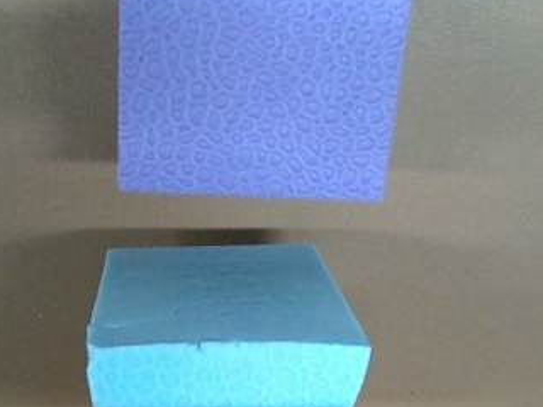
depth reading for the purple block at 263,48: 13.3 cm.
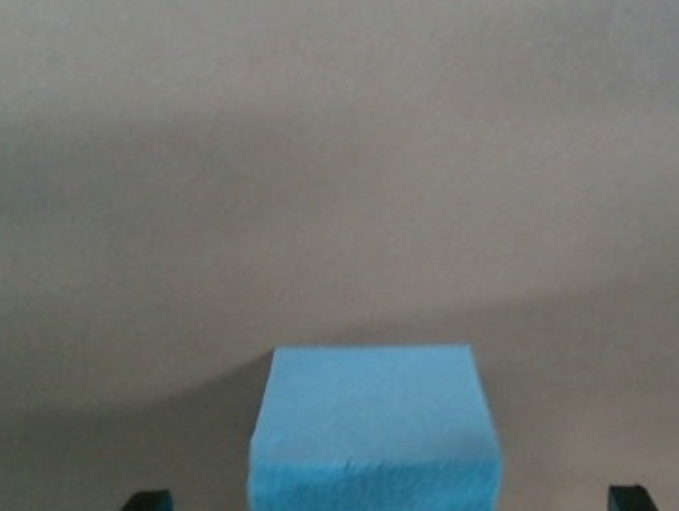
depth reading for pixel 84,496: 24.1 cm.
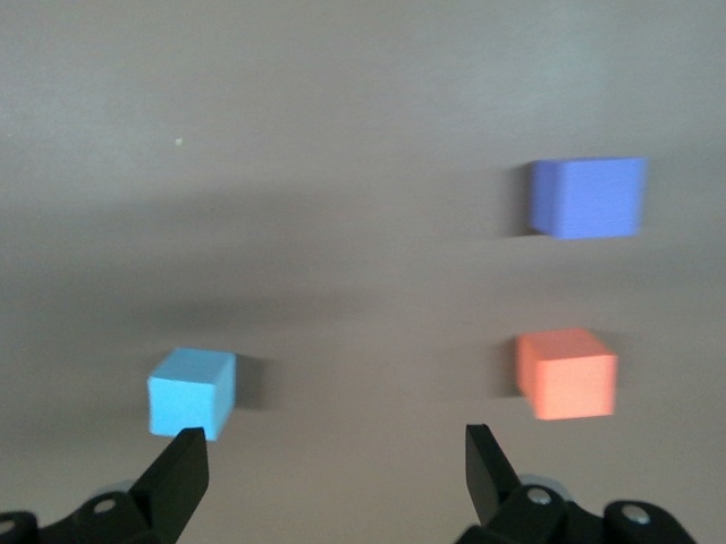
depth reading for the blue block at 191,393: 38.7 cm.
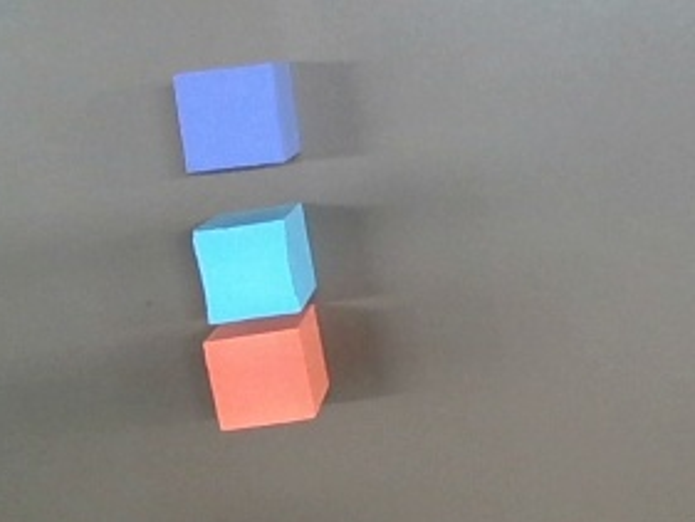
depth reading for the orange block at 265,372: 62.3 cm.
